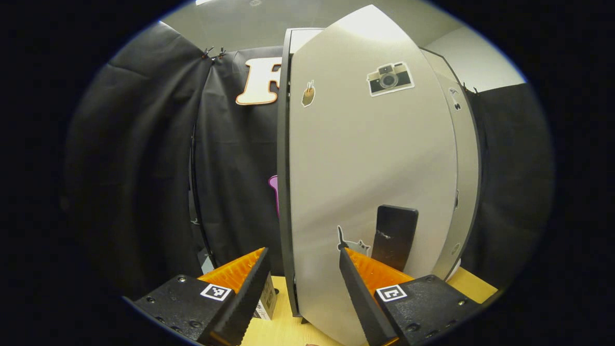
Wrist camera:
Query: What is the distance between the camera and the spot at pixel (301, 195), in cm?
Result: 25.6 cm
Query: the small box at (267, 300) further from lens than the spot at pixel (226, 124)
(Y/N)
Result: N
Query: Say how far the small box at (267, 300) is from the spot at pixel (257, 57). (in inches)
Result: 45.2 in
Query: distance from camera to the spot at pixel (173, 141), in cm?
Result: 47.0 cm
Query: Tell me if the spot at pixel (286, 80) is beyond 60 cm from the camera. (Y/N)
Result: N
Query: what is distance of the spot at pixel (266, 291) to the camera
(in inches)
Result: 15.8 in
